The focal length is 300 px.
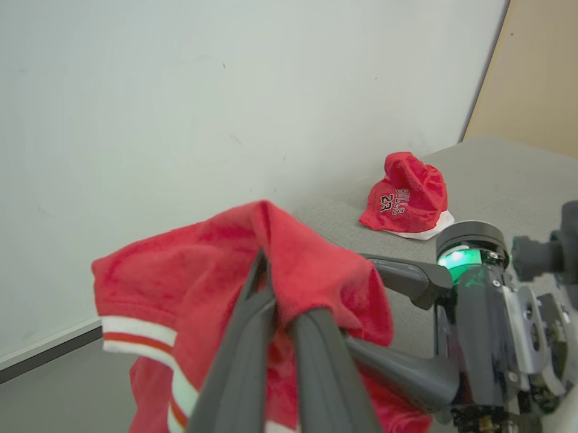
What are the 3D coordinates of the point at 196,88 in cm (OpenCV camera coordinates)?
(-19.7, -27.3, 62.7)

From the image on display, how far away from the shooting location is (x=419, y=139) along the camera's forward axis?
1368 millimetres

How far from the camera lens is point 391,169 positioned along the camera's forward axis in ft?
1.83

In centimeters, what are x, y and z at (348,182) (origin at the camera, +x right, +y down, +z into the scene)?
(22.5, -12.8, 114.0)

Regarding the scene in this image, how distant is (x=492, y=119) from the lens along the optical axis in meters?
1.39

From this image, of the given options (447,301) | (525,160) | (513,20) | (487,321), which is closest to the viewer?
(487,321)

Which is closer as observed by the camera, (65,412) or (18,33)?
(18,33)

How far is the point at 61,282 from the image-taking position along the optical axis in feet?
1.95

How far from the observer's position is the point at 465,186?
2.363 ft

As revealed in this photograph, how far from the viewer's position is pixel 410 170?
53.7cm

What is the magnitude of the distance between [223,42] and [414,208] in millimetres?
516

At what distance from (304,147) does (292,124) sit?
9.2cm

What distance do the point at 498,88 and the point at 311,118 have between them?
101.1 cm

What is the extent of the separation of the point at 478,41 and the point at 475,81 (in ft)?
0.66

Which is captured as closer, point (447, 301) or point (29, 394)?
point (447, 301)

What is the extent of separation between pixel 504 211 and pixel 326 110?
21.13 inches

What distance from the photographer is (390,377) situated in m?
0.13

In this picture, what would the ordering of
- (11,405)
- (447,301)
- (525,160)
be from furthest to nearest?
(525,160), (11,405), (447,301)

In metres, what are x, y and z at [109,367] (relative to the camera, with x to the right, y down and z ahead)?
(-0.422, 0.357, 0.647)

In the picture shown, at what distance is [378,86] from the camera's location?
1018mm

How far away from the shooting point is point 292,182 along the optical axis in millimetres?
942

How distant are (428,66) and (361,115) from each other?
401 mm

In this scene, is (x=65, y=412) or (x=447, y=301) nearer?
(x=447, y=301)
